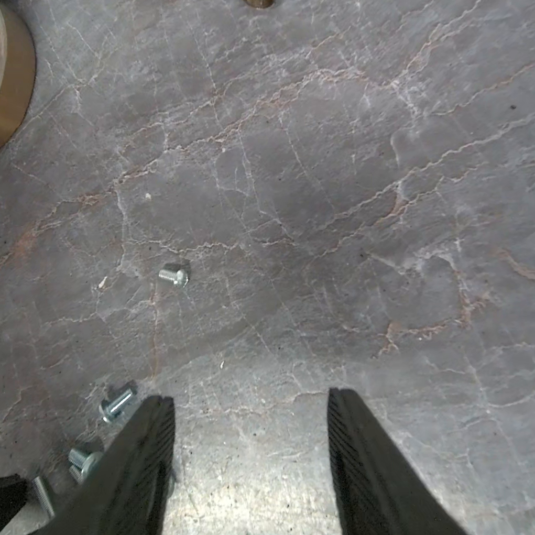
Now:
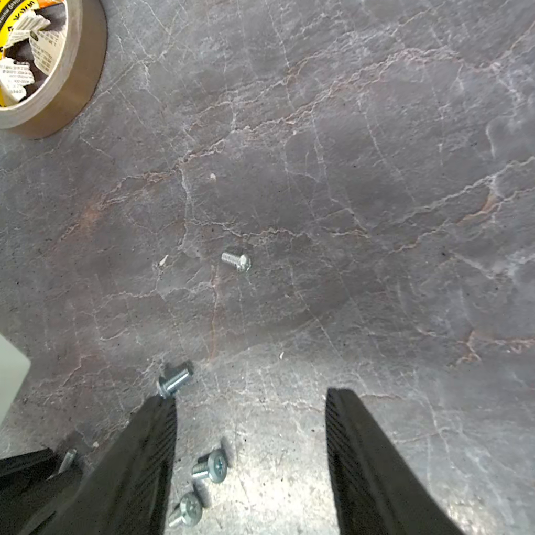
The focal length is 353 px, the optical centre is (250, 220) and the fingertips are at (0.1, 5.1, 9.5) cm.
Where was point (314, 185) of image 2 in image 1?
[244, 199]
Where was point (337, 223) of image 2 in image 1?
[267, 233]
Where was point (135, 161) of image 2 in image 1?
[70, 185]
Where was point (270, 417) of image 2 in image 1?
[213, 427]
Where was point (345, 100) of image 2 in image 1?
[268, 118]
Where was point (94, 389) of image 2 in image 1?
[35, 421]
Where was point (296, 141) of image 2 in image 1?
[225, 158]
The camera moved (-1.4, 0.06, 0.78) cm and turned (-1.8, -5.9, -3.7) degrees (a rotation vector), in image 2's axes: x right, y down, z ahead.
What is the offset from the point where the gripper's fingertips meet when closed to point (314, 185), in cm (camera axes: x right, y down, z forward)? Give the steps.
In image 1: (244, 199)
Lens distortion: small
Corrected for the turn = (244, 199) rotated by (1.8, 5.9, 3.7) degrees = (282, 189)
Parallax in x = 282 - 314 = -32 px
Pixels from centre = 282 - 250 = 32 px
Depth = (focal length * move right - pixels from centre * move ahead) / parallax = (353 * (-1.4) - 32 * 0.78) / (-32) = (-494.2 - 24.96) / (-32) = -519.16 / (-32) = 16.2 cm
Right of the camera = (x - centre x) * depth / focal length = (314 - 250) * 16.2 / 353 = 2.9 cm
Down from the camera = (y - centre y) * depth / focal length = (185 - 220) * 16.2 / 353 = -1.6 cm
Offset = (right, down, depth) - fingertips = (2.9, -1.6, 16.2) - (0.1, 5.1, 9.5) = (2.8, -6.7, 6.7) cm
Between the fingers? no
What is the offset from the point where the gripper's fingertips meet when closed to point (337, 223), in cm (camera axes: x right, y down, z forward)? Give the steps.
In image 1: (267, 233)
Lens distortion: small
Corrected for the turn = (267, 233) rotated by (1.8, 5.9, 3.7) degrees = (303, 224)
Parallax in x = 303 - 337 = -34 px
Pixels from centre = 303 - 250 = 53 px
Depth = (focal length * move right - pixels from centre * move ahead) / parallax = (353 * (-1.4) - 53 * 0.78) / (-34) = (-494.2 - 41.34) / (-34) = -535.54 / (-34) = 15.8 cm
Right of the camera = (x - centre x) * depth / focal length = (337 - 250) * 15.8 / 353 = 3.9 cm
Down from the camera = (y - centre y) * depth / focal length = (223 - 220) * 15.8 / 353 = 0.1 cm
Offset = (right, down, depth) - fingertips = (3.9, 0.1, 15.8) - (0.1, 5.1, 9.5) = (3.8, -5.0, 6.3) cm
Between the fingers? no
